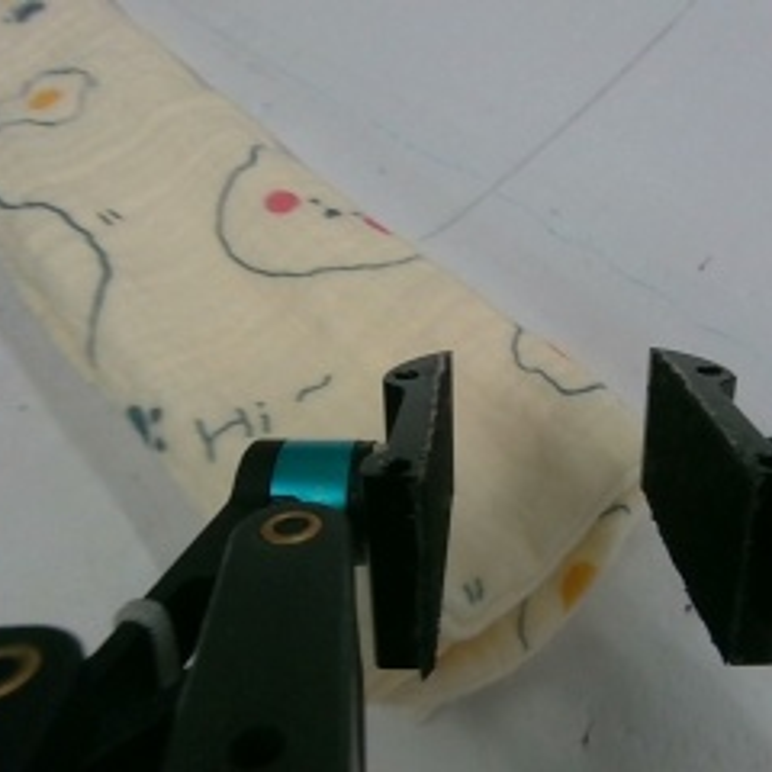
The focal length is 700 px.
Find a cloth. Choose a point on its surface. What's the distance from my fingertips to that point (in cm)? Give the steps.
Where the fingertips would meet: pixel (533, 426), depth ≈ 11.2 cm
Cloth: pixel (229, 297), depth ≈ 14.5 cm
Ahead = object depth - fingertip depth = 14.5 - 11.2 = 3.3 cm
Right of the fingertips ≈ -6.1 cm
Down from the fingertips ≈ -2.5 cm
Distance = sqrt(ahead^2 + right^2 + down^2) = sqrt(3.3^2 + (-6.1)^2 + (-2.5)^2) = 7.4 cm
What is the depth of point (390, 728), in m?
0.121
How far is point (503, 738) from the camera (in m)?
0.117
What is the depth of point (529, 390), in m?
0.127
